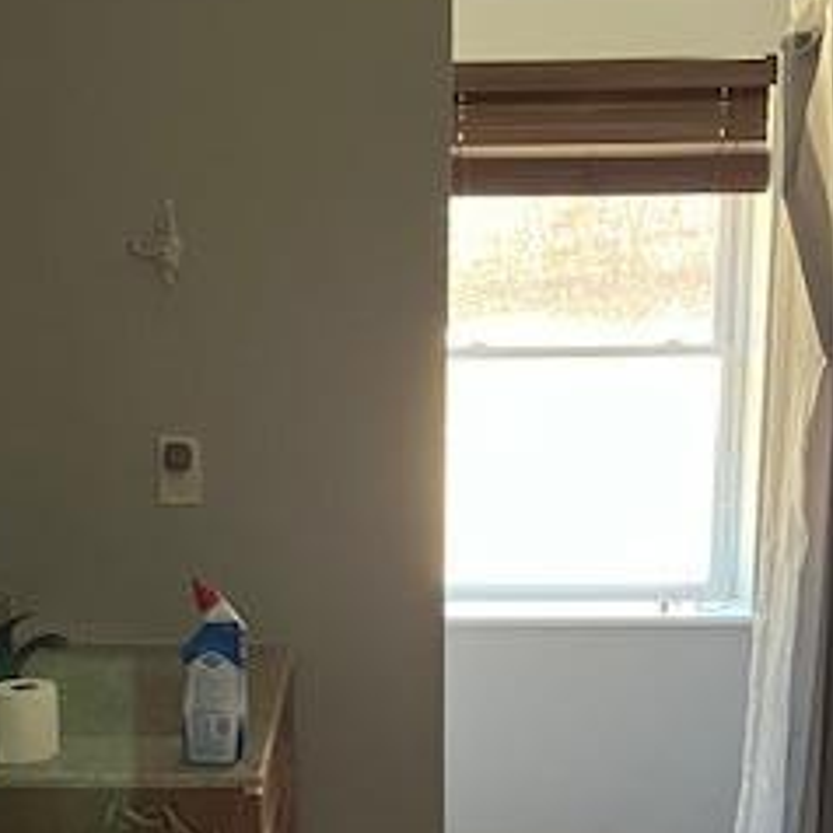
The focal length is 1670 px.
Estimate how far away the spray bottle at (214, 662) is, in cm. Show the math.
Edges: (213, 586), (213, 768)
True span ≈ 26.6 cm
Span in the image = 768 − 586 = 182 px
Depth = focal length × true span / span in the image = 1670 × 26.6 / 182 = 244.1 cm
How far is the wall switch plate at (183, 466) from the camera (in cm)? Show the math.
Edges: (180, 434), (180, 506)
True span ≈ 13.3 cm
Span in the image = 506 − 434 = 72 px
Depth = focal length × true span / span in the image = 1670 × 13.3 / 72 = 308.5 cm
